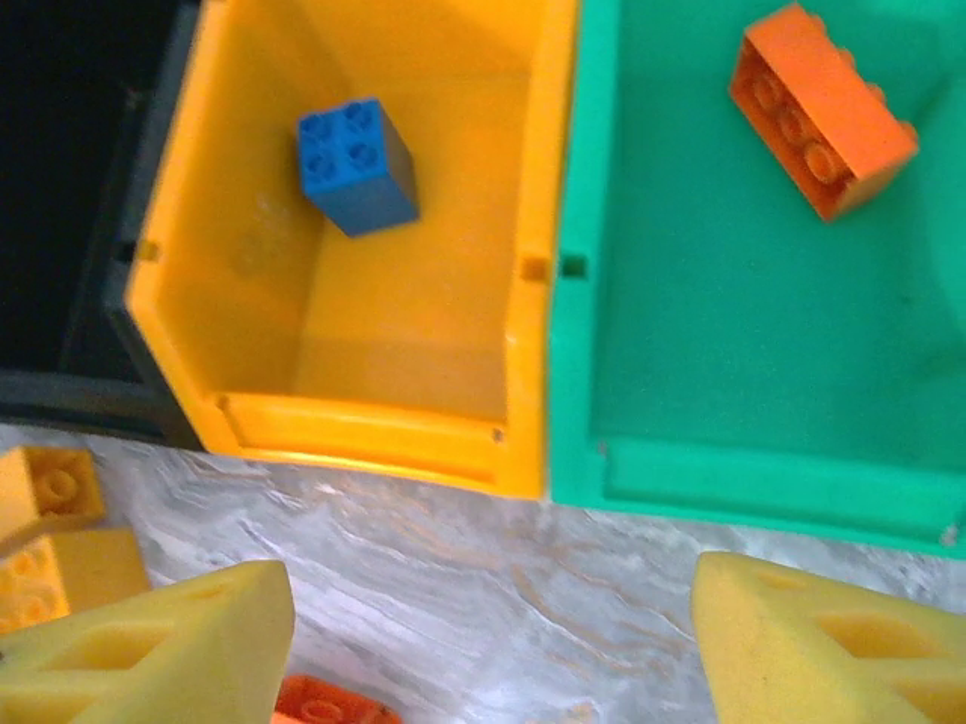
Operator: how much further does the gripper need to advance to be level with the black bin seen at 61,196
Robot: 19.9 cm
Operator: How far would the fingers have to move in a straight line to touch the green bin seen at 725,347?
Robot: 14.3 cm
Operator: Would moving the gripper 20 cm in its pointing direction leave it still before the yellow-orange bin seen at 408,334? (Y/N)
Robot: N
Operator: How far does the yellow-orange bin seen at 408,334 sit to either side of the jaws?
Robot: 3.0 cm to the left
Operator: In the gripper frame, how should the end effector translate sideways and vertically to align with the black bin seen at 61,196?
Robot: 19.0 cm to the left and 2.8 cm up
